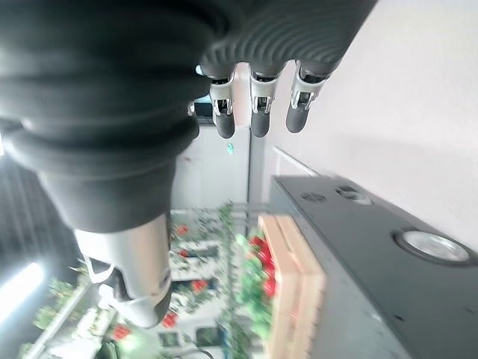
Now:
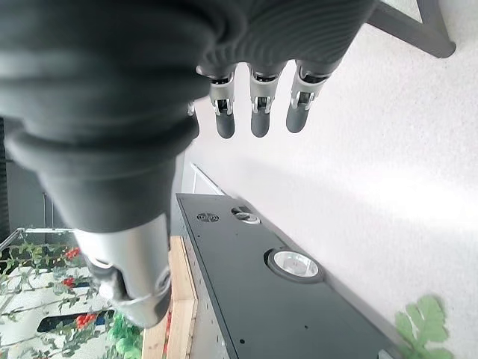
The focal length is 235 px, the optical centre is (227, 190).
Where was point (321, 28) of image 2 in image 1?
on the gripper
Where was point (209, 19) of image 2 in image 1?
on the gripper
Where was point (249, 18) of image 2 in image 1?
on the gripper
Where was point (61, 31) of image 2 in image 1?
on the gripper
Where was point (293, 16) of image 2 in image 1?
on the gripper
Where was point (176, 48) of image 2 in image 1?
on the gripper
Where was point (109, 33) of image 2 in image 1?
on the gripper
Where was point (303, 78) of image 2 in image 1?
on the gripper
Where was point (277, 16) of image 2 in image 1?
on the gripper
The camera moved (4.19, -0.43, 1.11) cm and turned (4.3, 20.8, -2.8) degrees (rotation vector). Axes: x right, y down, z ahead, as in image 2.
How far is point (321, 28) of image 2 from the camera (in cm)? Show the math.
Match in image 1: it moves with the camera, so can't triangulate
Depth by eye ≈ 7.6 cm
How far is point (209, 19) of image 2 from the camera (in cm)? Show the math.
Match in image 1: it moves with the camera, so can't triangulate
Depth by eye ≈ 5.6 cm
